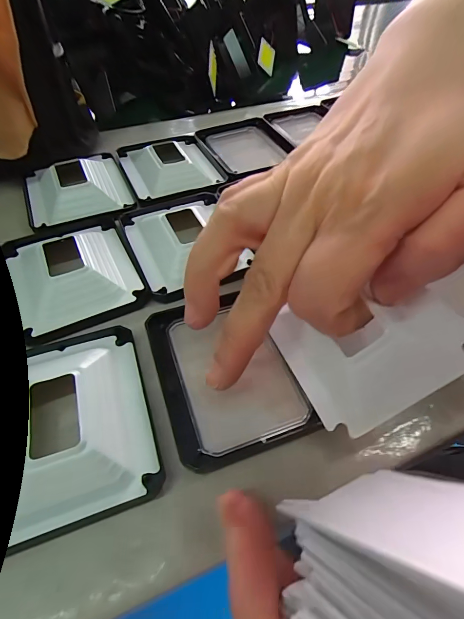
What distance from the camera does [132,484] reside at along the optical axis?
0.129 meters

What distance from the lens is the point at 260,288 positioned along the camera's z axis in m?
0.131

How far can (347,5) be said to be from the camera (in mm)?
527

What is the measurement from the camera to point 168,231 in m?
0.201

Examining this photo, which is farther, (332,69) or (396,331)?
(332,69)

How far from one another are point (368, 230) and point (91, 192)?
0.190m

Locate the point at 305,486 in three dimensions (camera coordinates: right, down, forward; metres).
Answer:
(0.029, 0.069, 0.135)

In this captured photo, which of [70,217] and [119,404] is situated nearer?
[119,404]

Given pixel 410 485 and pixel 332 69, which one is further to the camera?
pixel 332 69

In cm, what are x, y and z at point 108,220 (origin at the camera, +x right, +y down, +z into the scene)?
(-8.0, -5.8, 22.3)

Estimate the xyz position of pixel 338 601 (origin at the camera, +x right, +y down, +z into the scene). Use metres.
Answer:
(0.023, 0.064, 0.075)

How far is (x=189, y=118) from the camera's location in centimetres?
34.0

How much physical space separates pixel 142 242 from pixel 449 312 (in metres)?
0.169

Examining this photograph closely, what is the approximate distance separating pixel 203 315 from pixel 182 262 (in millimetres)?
65

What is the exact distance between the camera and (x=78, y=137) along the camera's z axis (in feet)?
0.900

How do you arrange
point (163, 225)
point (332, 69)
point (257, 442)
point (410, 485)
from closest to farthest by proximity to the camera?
point (410, 485) < point (257, 442) < point (163, 225) < point (332, 69)

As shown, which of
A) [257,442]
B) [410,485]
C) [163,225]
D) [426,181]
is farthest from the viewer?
[163,225]

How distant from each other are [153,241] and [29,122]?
0.123m

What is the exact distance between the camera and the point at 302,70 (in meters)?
0.516

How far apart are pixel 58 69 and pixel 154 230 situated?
0.148 metres

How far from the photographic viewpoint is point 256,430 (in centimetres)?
15.3

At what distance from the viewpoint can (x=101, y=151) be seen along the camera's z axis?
279 millimetres

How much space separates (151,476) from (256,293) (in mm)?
81
